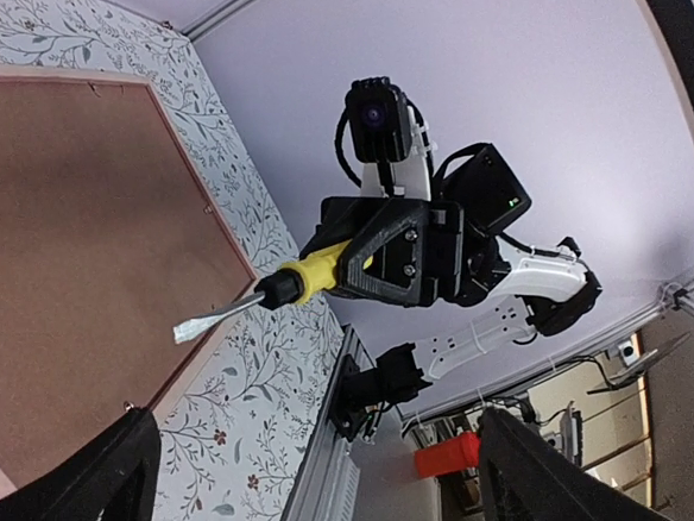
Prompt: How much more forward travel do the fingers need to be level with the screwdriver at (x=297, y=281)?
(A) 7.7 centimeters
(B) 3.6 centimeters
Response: (A)

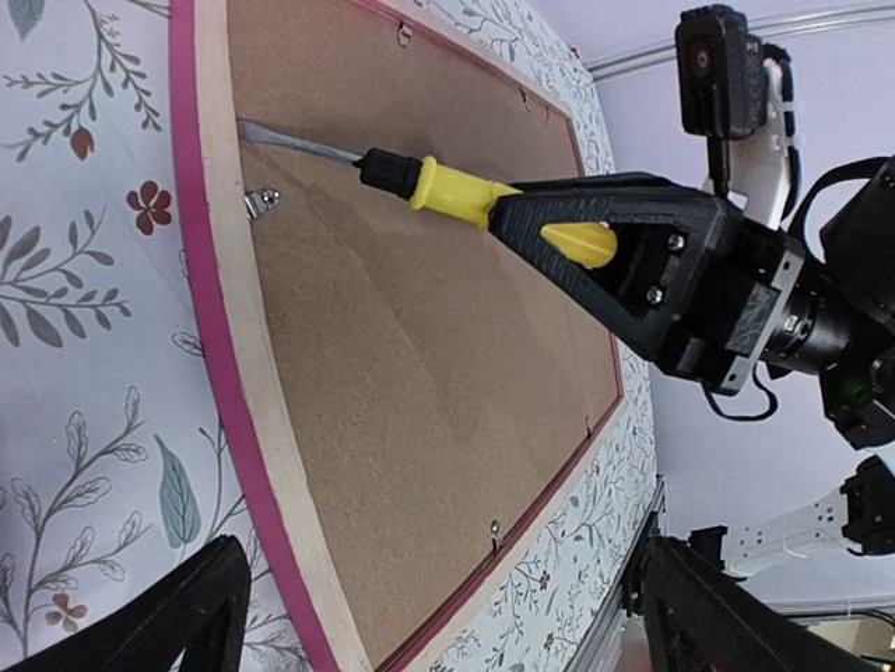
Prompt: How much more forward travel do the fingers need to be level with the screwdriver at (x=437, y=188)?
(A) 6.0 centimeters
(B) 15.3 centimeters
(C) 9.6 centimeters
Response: (C)

